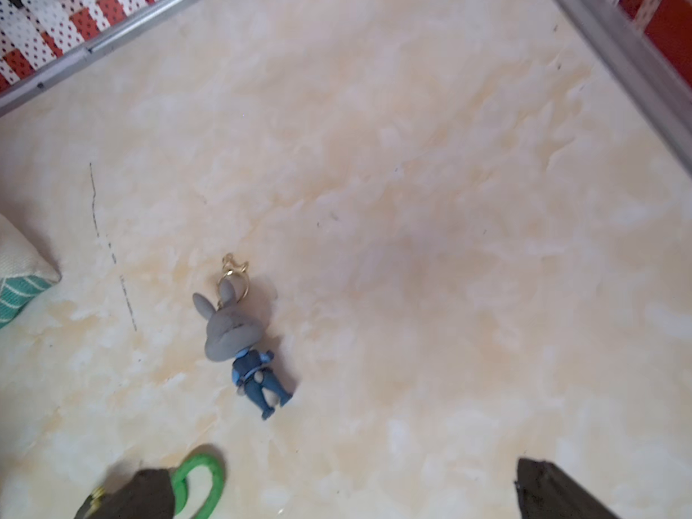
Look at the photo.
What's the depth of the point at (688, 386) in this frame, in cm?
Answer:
18.3 cm
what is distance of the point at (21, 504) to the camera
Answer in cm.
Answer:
24.0 cm
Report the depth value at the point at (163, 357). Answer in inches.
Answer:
9.8 in
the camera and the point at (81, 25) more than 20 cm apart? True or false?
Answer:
true
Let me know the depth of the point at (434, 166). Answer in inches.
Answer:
9.7 in
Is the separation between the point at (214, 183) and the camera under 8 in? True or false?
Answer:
false
